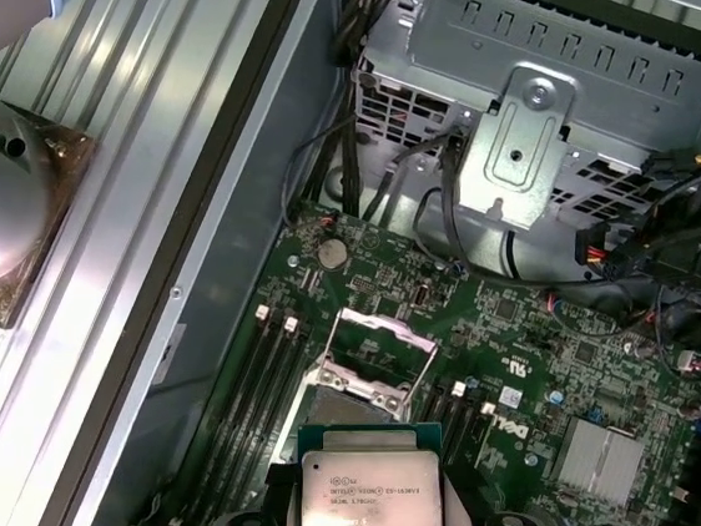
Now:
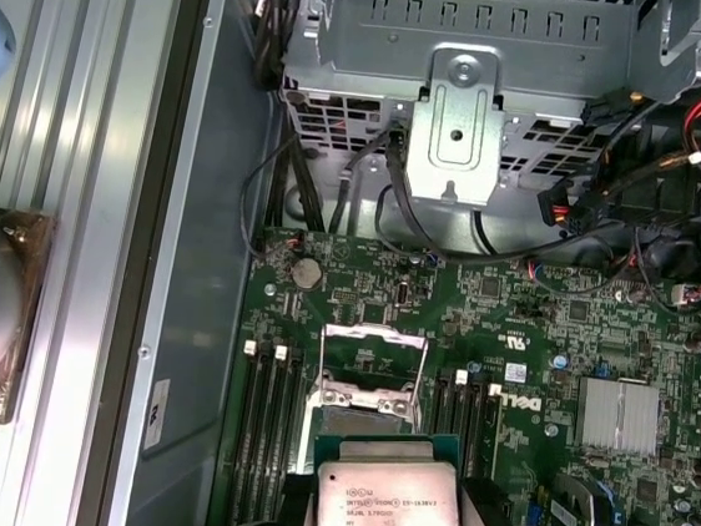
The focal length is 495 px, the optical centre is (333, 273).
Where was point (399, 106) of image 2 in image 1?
[467, 113]
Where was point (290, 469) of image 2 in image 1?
[272, 437]
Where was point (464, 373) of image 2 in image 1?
[462, 386]
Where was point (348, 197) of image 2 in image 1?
[389, 190]
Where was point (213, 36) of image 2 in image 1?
[312, 2]
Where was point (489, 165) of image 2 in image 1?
[540, 191]
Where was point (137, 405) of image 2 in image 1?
[158, 341]
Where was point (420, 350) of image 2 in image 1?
[427, 354]
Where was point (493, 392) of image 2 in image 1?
[486, 410]
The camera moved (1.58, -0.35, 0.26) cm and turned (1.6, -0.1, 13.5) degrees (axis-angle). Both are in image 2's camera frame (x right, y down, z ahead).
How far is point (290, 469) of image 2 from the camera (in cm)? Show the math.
Match in image 1: (272, 437)
Lens distortion: small
Without the rotation = (272, 437) rotated by (-1.6, 0.1, -13.5) degrees = (314, 462)
Disparity in x = 314 - 290 = 24 px
Pixels from centre = 314 - 333 = -19 px
Depth = (focal length * move right - pixels from centre * move ahead) / disparity = (495 * 1.58 - (-19) * 0.26) / 24 = (782.1 - (-4.94)) / 24 = 787.04 / 24 = 32.8 cm
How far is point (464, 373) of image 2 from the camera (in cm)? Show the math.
Match in image 1: (462, 386)
Lens distortion: small
Without the rotation = (462, 386) rotated by (-1.6, 0.1, -13.5) degrees = (488, 367)
Disparity in x = 488 - 464 = 24 px
Pixels from centre = 488 - 333 = 155 px
Depth = (focal length * move right - pixels from centre * move ahead) / disparity = (495 * 1.58 - 155 * 0.26) / 24 = (782.1 - 40.3) / 24 = 741.8 / 24 = 30.9 cm
